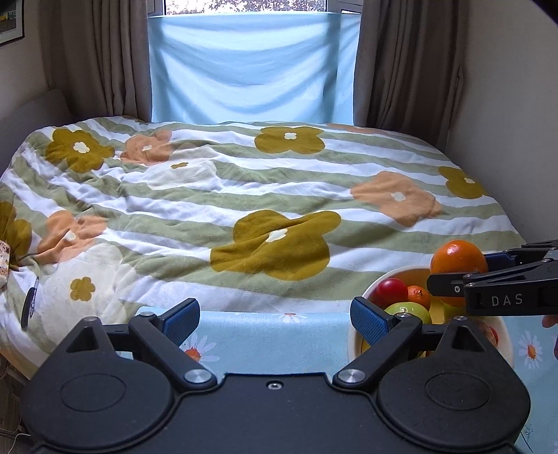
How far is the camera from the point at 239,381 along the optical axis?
0.061 m

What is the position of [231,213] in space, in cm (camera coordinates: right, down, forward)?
(-11.1, -7.3, 65.7)

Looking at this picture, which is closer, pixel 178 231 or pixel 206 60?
pixel 178 231

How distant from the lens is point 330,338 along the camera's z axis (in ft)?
0.780

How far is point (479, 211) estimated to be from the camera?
643 millimetres

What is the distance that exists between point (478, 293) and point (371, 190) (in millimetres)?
656

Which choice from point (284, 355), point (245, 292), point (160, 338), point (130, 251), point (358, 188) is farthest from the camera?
point (358, 188)

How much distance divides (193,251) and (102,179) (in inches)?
20.16

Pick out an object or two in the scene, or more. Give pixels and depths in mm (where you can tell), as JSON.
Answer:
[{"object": "wall", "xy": [515, 104]}, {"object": "striped flower quilt", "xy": [243, 195], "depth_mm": 711}, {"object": "light blue daisy cloth", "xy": [272, 331], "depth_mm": 243}, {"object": "small orange fruit", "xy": [418, 296], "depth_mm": 228}, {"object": "blue-covered window", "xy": [243, 63]}, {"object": "pen", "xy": [29, 302]}]

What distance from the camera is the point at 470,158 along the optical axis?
3.107 ft

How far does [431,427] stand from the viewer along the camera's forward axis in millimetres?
37

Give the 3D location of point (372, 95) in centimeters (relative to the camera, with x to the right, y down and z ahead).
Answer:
(50.5, -75.7, 111.7)

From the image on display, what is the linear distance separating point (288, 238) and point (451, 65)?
1.258 m

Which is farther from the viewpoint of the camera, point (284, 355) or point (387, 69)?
point (387, 69)

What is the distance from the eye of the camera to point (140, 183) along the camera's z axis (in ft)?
2.457

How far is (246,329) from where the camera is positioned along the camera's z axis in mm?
245

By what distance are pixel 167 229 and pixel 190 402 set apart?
621 millimetres

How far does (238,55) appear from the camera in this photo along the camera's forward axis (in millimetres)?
1062
